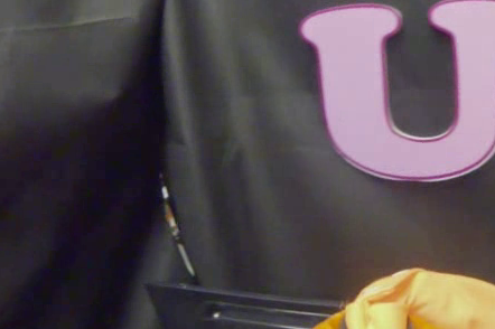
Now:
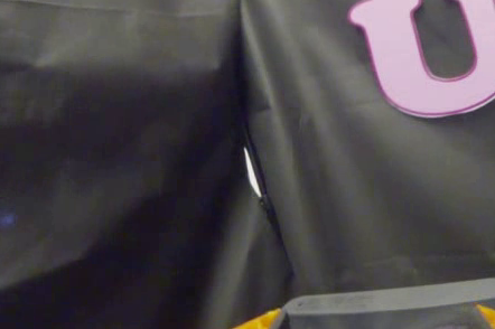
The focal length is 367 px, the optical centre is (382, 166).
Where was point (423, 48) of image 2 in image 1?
[390, 91]
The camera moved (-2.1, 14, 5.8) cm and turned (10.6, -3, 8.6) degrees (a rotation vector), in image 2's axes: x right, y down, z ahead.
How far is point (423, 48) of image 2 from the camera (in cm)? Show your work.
Same point in image 1: (390, 91)
Lens distortion: too large to triangulate
Depth ≈ 45.7 cm
